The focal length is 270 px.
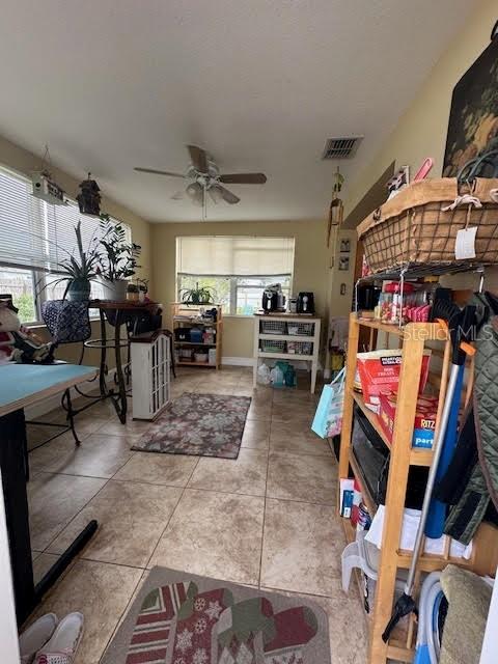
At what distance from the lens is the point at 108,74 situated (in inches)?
61.3

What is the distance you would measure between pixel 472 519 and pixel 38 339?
255 centimetres

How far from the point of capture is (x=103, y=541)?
1.34 meters

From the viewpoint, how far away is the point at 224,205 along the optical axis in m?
3.66

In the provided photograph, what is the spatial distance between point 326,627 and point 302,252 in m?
4.20

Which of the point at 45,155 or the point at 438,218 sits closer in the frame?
the point at 438,218

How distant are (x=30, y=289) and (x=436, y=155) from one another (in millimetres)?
3317

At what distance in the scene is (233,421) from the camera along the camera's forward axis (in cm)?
265

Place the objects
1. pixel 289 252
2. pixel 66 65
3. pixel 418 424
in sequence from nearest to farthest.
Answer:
1. pixel 418 424
2. pixel 66 65
3. pixel 289 252

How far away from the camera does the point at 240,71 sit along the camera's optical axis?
151 centimetres

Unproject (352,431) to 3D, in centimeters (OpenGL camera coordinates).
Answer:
(57, -55, -150)

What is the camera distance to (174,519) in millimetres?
1483

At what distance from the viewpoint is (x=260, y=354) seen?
12.3ft

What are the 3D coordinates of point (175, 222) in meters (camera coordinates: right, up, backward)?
(-1.24, 1.86, -4.63)

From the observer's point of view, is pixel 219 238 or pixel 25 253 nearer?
pixel 25 253

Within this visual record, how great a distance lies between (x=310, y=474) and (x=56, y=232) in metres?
3.29

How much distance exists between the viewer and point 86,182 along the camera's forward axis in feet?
8.87

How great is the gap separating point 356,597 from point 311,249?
13.5 ft

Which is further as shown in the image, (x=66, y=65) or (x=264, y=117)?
(x=264, y=117)

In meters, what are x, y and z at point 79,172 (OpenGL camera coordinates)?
(-1.78, 1.67, -2.86)

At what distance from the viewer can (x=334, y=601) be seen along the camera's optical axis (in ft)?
3.62

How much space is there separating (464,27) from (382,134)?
0.81 metres

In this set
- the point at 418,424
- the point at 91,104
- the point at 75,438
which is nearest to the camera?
the point at 418,424
